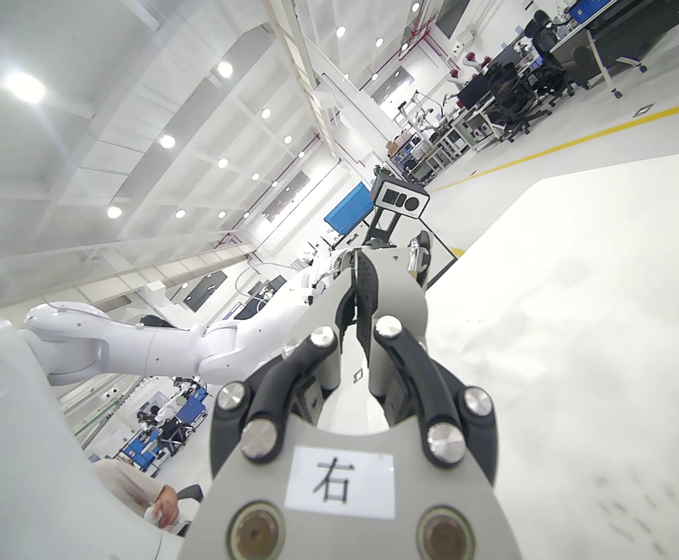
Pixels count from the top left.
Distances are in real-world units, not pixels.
What's the spatial distance between pixel (127, 98) and pixel (295, 258)? Reply in plain English. -> 15.2 feet or so.
Depth to pixel (202, 186), please. Reply in plain English. -> I'd say 18.6 feet.
the depth at pixel (127, 98)? Reply in plain English. -> Approximately 10.1 feet.
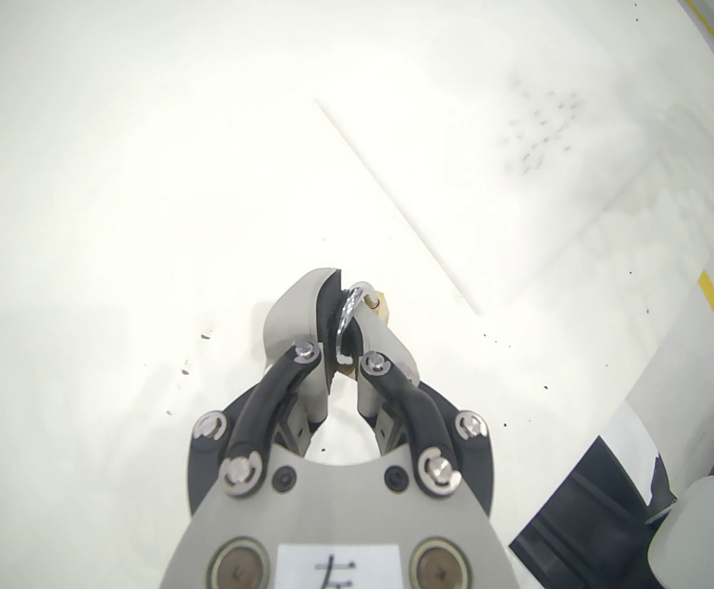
What's the spatial distance between pixel (496, 198) and pixel (633, 182)? Reply in plain English. -> 0.5 feet or so.
Depth to pixel (474, 368), please. Reply in plain English. -> I'd say 0.6 feet.
the depth at pixel (366, 111)? Reply in plain English. -> Approximately 0.6 feet.
